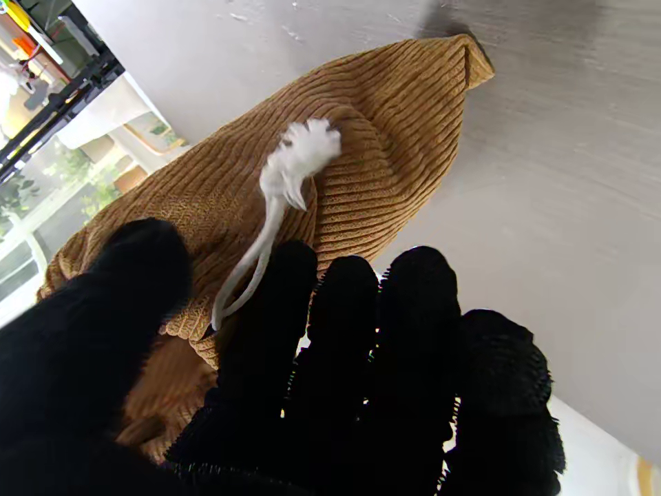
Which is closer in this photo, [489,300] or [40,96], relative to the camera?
[489,300]

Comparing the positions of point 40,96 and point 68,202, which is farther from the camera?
point 40,96

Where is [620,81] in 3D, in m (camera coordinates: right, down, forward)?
(0.109, -0.063, 0.161)

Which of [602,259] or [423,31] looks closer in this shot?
[423,31]

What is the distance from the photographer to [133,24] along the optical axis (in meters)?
0.512

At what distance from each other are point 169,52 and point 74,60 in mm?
1889

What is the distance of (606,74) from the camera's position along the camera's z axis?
6.39 inches

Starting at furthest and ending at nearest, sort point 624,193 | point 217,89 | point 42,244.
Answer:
point 42,244 > point 217,89 > point 624,193

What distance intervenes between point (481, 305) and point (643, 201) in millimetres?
233

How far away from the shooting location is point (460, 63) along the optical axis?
7.07 inches

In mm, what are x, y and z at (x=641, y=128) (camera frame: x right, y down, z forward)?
(122, -47, 169)

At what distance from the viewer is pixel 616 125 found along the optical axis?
17.5cm

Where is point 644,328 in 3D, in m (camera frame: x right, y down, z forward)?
(0.193, 0.050, 0.260)

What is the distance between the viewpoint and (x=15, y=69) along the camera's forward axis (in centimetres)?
190.4

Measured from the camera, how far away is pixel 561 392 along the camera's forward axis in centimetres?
43.0

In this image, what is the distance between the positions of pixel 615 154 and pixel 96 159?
39.34 inches

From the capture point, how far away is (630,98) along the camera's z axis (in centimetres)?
16.3

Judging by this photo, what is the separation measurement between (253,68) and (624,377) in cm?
40.9

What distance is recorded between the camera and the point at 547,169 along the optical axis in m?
0.217

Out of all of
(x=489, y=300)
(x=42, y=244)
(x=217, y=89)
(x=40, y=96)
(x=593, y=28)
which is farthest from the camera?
(x=40, y=96)

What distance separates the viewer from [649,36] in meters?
0.144

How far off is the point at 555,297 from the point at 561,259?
5.0 cm

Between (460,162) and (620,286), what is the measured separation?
0.385 ft
